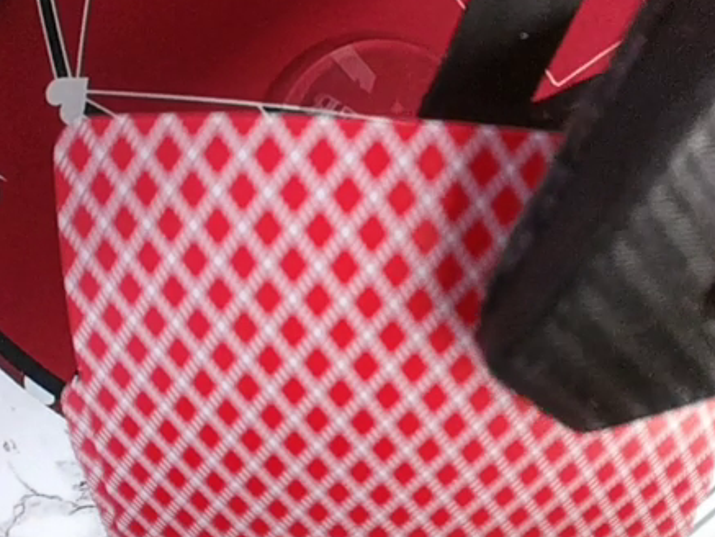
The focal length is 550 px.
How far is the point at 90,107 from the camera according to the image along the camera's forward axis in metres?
0.15

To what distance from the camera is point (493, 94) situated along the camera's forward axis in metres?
0.06

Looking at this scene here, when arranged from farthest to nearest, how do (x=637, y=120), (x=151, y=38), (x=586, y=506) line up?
1. (x=151, y=38)
2. (x=586, y=506)
3. (x=637, y=120)

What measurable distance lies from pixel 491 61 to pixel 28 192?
160 millimetres

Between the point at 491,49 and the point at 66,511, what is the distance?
235 mm

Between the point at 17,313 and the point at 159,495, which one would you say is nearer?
the point at 159,495

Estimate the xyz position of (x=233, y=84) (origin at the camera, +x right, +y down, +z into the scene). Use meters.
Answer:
(-0.037, -0.054, 0.155)

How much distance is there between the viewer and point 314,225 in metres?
0.04

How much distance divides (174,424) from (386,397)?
1.9 cm

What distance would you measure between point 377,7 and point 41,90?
0.358 feet

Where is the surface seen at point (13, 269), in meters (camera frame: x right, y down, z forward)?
(-0.120, 0.000, 0.168)

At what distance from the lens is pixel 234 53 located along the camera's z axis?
0.15m

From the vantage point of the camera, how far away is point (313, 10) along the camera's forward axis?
0.15 metres

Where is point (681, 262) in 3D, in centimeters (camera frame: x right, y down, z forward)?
(1.9, 0.0, 2.8)

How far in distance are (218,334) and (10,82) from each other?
0.16m

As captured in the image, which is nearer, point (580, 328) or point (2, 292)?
point (580, 328)

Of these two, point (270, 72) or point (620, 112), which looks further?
point (270, 72)

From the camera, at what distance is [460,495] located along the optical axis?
4.6 cm

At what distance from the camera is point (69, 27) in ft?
0.48

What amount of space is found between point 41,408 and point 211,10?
0.507ft

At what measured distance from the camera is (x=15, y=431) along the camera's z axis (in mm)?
187

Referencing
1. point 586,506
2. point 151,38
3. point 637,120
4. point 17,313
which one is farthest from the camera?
point 17,313

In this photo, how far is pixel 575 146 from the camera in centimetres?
3.2
